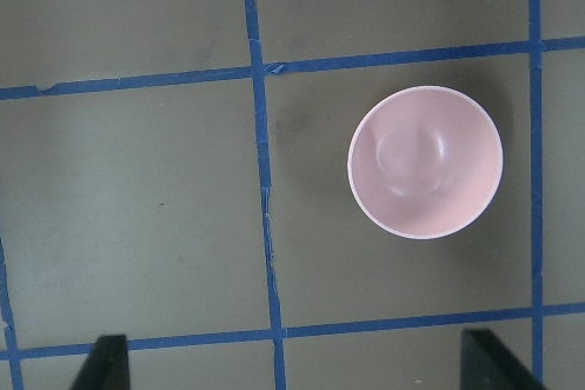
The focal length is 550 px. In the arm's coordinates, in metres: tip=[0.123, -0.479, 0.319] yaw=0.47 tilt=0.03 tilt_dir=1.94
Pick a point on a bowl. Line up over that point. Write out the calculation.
Bowl: pixel (425, 154)
Spot straight below the gripper: (266, 186)
Gap right in the image ≈ 0.136 m
Gap up in the image ≈ 0.026 m
Image right, in the arm's axes = (cos(yaw), sin(yaw)) = (cos(0.47), sin(0.47)) = (0.892, 0.453)
Image up, in the arm's axes = (-sin(yaw), cos(yaw)) = (-0.453, 0.892)
Move = gap right * image right + gap up * image up = 0.136 * (0.892, 0.453) + 0.026 * (-0.453, 0.892) = (0.110, 0.085) m
New position = tip + move = (0.123, -0.479) + (0.110, 0.085) = (0.233, -0.394) m
Distance to move = sqrt(0.110^2 + 0.085^2) = 0.139 m
Lined up before moving (within 0.02 m)? 0.139 >= 0.02, so no
